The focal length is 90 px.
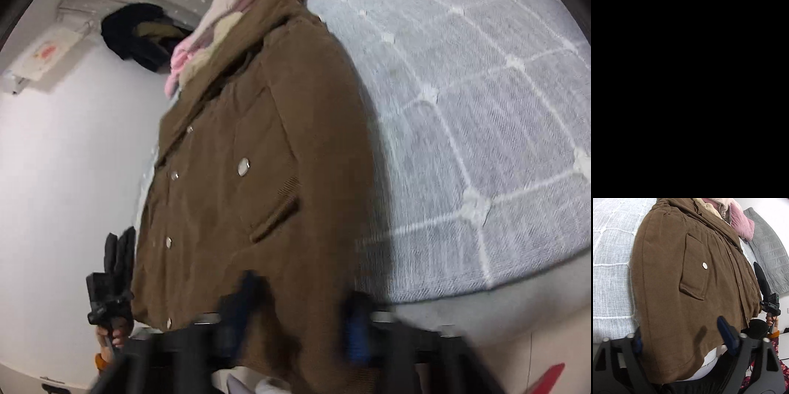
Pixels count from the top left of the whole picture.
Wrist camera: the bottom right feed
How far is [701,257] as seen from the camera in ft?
0.542

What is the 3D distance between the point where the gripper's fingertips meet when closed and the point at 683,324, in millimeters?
15

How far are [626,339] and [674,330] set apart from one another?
0.056 m

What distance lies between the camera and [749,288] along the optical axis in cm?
29.3

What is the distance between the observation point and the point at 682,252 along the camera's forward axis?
139 mm

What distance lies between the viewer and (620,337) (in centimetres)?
7.2

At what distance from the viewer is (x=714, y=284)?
0.573ft

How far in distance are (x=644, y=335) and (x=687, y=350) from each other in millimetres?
62

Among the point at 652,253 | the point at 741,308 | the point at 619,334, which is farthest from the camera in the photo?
the point at 741,308

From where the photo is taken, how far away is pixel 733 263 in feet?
0.833

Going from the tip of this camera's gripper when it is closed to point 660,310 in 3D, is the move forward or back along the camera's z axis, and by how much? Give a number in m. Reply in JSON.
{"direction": "back", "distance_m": 0.035}

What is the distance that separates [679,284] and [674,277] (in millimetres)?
12

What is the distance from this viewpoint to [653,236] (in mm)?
110

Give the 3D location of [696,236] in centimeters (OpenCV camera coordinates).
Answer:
(1.4, -13.3, 17.7)

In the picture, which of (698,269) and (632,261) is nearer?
(632,261)

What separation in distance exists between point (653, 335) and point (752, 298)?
0.336 m

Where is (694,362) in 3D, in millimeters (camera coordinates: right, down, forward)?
(6, 95, 109)

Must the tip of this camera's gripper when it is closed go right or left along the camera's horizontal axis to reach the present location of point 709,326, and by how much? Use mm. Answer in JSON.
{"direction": "right", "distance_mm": 37}

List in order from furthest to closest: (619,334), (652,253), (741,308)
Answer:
(741,308) → (652,253) → (619,334)

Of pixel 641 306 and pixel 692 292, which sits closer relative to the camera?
pixel 641 306

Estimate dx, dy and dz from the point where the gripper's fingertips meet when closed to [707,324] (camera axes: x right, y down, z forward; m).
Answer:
(0.032, 0.012, 0.012)

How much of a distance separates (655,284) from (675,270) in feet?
0.118

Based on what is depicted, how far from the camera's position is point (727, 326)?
89mm

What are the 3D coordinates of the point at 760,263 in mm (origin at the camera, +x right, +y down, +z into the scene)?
(1006, -460, 992)

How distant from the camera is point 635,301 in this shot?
0.094 metres

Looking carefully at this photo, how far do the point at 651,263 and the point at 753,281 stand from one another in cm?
44.5

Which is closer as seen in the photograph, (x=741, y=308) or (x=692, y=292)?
(x=692, y=292)
